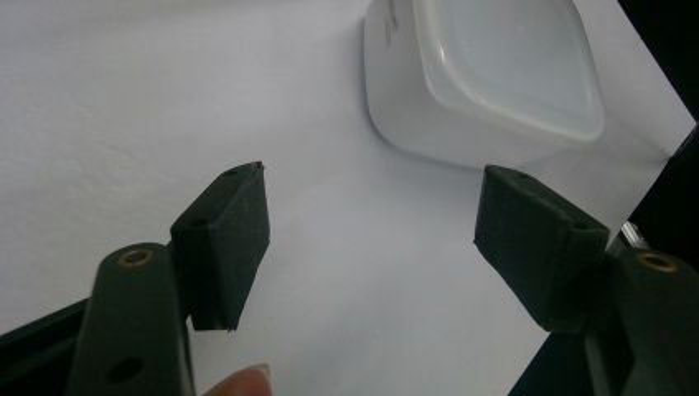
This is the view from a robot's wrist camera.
[request] Where in the image do you see the container, and how far from the camera (in centimeters)?
[reply] (487, 75), 15.2cm
[request] Which is nearer to the camera, would you say: the spot at (75, 25) or the spot at (594, 114)? Tell me briefly.
[reply] Going with the spot at (75, 25).
